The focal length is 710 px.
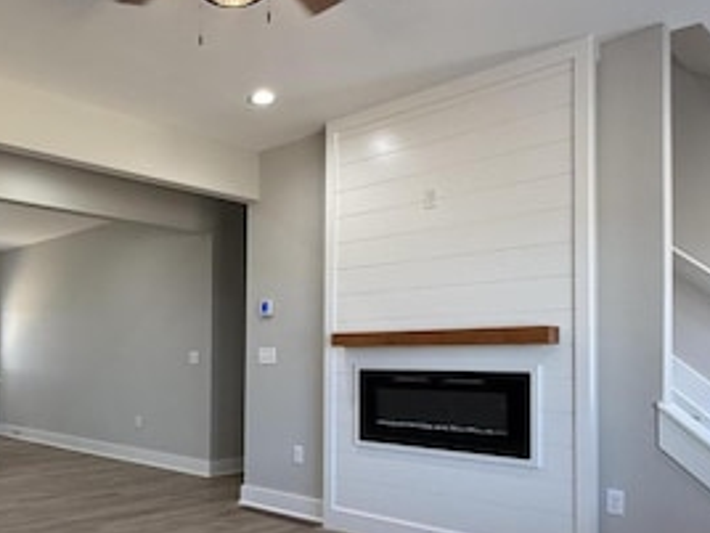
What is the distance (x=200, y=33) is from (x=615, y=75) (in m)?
2.15

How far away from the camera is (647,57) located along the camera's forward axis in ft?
13.6

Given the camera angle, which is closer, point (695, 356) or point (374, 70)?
point (374, 70)

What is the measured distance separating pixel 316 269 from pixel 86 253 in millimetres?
4211

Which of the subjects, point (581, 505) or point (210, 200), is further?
point (210, 200)

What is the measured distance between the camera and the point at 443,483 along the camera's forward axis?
173 inches

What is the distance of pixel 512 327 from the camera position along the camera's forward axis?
424cm

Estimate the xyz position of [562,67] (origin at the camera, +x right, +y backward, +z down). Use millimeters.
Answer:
(1000, -4271, -1006)

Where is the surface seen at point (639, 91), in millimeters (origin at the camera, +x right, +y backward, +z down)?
(1330, -4163, -836)

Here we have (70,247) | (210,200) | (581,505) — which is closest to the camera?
(581,505)

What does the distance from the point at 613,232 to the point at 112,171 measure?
9.95 feet

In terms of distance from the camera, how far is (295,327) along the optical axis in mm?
5407

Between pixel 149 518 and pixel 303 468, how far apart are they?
1.20 meters

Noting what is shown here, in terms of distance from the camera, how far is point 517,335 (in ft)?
13.6

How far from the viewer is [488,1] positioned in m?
3.62

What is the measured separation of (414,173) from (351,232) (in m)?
0.58

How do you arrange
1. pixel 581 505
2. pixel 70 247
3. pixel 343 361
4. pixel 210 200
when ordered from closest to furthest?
1. pixel 581 505
2. pixel 343 361
3. pixel 210 200
4. pixel 70 247

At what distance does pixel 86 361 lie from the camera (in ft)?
26.5

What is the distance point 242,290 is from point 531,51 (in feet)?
12.9

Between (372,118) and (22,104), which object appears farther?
(372,118)

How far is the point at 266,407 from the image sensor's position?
5.49m

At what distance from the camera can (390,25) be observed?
375cm

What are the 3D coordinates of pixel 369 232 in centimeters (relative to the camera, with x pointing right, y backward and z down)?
(3, -494, -20)
